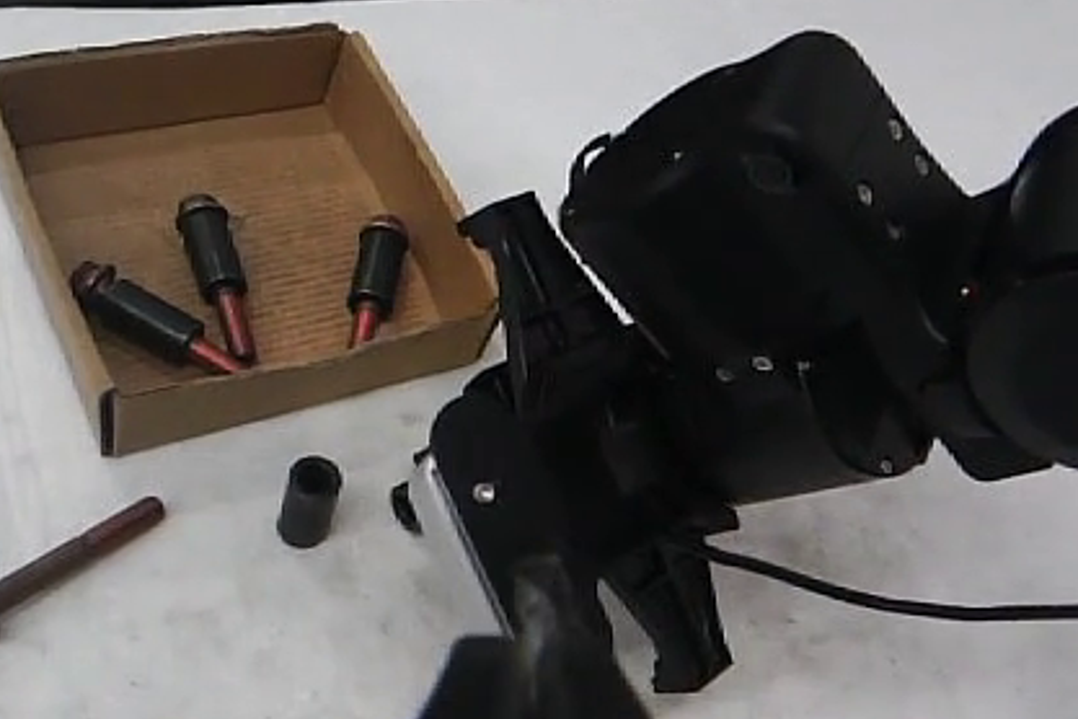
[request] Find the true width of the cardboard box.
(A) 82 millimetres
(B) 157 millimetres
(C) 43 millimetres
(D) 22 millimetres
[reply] (B) 157 millimetres
